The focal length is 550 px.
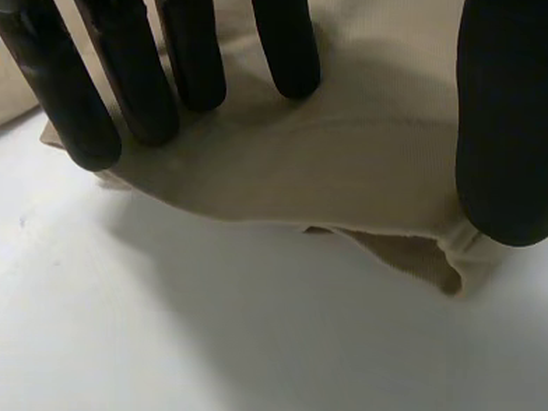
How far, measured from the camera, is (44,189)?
253mm

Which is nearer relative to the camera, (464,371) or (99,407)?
(464,371)

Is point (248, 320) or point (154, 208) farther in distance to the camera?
point (154, 208)

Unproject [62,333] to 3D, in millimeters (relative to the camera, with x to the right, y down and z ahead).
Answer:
(-69, 42, 178)

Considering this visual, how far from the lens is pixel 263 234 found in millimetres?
169

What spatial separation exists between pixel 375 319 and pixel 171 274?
0.230ft

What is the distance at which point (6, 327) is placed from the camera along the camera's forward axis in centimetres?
19.5

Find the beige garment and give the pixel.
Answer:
[351,158]

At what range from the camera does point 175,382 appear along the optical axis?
0.146 m

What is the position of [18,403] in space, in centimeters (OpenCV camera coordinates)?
(-7.8, 6.0, 16.6)

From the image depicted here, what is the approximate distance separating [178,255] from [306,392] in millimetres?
69

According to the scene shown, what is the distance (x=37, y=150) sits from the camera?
0.286 m

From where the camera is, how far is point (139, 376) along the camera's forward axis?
0.502 ft

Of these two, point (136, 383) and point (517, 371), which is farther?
point (136, 383)

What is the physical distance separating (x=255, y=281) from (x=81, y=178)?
0.122 m

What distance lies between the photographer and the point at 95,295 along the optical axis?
0.603 feet

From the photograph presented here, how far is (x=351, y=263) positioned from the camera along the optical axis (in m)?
0.150

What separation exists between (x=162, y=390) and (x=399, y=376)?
0.207ft
